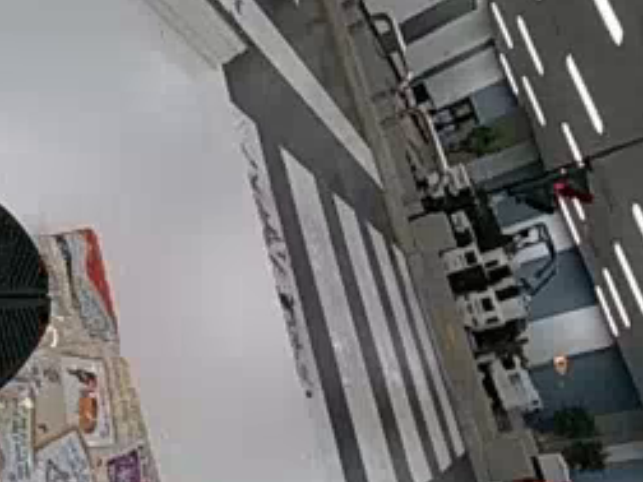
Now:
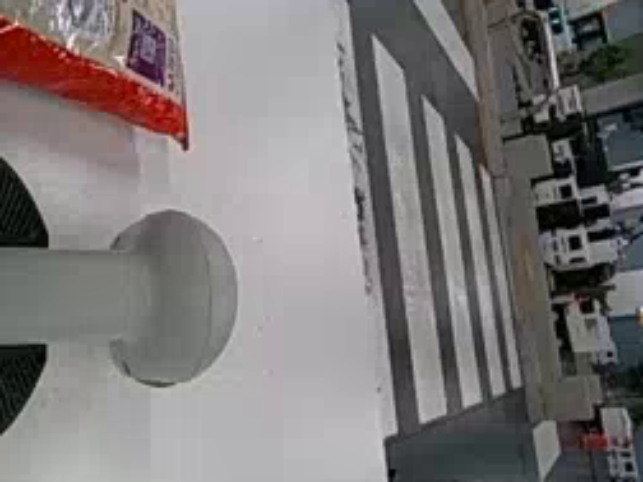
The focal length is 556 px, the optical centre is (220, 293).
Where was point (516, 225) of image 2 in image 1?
[433, 296]
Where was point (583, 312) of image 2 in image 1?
[505, 368]
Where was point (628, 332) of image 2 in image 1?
[548, 379]
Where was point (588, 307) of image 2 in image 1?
[509, 363]
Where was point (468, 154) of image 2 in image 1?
[380, 237]
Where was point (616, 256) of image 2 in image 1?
[524, 311]
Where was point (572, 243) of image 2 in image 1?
[485, 305]
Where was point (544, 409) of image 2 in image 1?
[489, 470]
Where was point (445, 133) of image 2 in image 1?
[357, 222]
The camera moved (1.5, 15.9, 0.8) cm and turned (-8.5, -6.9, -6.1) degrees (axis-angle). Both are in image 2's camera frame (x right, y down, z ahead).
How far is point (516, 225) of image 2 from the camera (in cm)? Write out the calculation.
In image 1: (433, 296)
Lens distortion: small
Corrected for the turn = (433, 296) rotated by (8.5, 6.9, 6.1) degrees = (519, 239)
Parallax in y = 239 - 225 = 14 px
Pixels from centre = 239 - 293 = -54 px
Depth = (focal length * move down - pixels from centre * move ahead) / parallax = (556 * 15.9 - (-54) * 0.8) / 14 = (8840.4 - (-43.2)) / 14 = 8883.6 / 14 = 634.5 cm
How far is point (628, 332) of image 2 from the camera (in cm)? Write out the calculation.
In image 1: (548, 379)
Lens distortion: small
Corrected for the turn = (548, 379) rotated by (8.5, 6.9, 6.1) degrees = (631, 340)
Parallax in y = 340 - 332 = 8 px, too small to triangulate
Depth by eye: about 1239.2 cm
